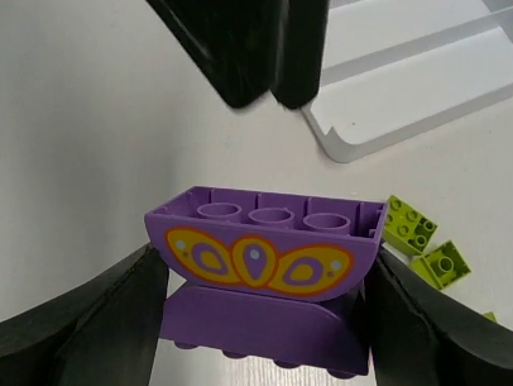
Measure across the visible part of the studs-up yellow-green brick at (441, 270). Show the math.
True size ≈ 3.0 cm
Endpoints: (431, 253), (450, 284)
Apparent size = √((450 − 431)² + (284 − 253)²) = 36 px
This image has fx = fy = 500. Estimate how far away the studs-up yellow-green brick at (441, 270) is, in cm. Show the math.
Depth = focal length × true size / apparent size = 500 × 3.0 / 36 = 41.7 cm
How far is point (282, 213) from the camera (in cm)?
14.4
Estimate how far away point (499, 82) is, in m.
0.513
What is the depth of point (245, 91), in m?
0.119
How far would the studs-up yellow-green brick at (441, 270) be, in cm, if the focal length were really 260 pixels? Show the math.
Depth = focal length × true size / apparent size = 260 × 3.0 / 36 = 21.7 cm
